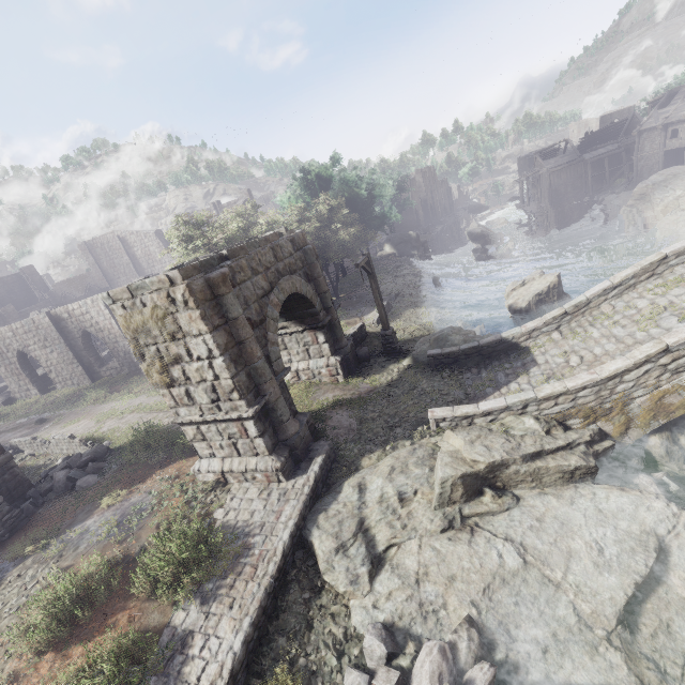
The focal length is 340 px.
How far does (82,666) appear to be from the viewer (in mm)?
6180

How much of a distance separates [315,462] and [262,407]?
2134 mm

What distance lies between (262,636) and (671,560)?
784 centimetres

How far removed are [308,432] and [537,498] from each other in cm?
614

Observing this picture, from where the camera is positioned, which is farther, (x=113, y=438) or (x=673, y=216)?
(x=673, y=216)

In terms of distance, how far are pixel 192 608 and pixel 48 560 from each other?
5.10m

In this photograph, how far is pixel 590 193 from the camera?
54625mm

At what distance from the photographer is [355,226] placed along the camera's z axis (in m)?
25.5

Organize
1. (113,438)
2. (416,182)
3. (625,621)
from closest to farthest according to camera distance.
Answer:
1. (625,621)
2. (113,438)
3. (416,182)

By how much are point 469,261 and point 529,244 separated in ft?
26.5

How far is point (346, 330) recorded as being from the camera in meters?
18.7

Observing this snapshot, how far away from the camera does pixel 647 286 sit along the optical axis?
10.4m

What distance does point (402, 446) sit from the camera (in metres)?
10.0

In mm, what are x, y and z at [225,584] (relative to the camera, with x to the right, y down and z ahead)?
(-2431, 5029, 7105)

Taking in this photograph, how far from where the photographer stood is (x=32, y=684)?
6090mm

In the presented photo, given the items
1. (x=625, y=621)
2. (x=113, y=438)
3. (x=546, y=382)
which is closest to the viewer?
(x=625, y=621)

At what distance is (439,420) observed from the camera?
9.80 m

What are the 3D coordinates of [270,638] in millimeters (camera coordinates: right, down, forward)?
(-1327, 5438, 6293)

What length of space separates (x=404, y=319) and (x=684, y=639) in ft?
56.6

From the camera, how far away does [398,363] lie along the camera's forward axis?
14977mm

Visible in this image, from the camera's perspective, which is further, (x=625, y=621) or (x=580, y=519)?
(x=580, y=519)

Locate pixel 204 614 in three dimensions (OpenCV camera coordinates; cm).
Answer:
(-267, 529, 666)

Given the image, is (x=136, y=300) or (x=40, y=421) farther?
(x=40, y=421)
